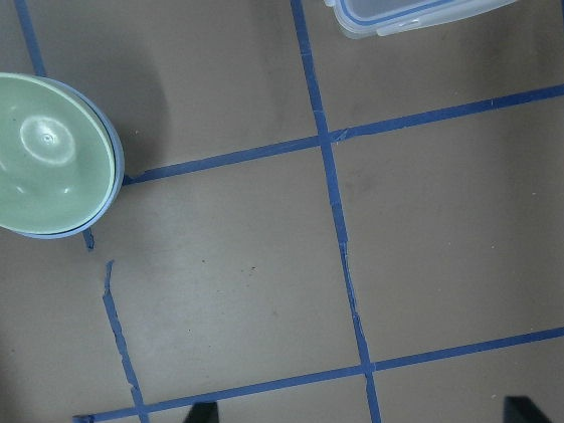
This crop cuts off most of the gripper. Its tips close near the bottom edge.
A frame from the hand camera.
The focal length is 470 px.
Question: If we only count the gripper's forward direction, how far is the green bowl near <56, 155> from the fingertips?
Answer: about 282 millimetres

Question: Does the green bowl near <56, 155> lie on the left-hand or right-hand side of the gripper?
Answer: left

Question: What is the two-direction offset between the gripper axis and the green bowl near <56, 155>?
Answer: left 258 millimetres and up 106 millimetres

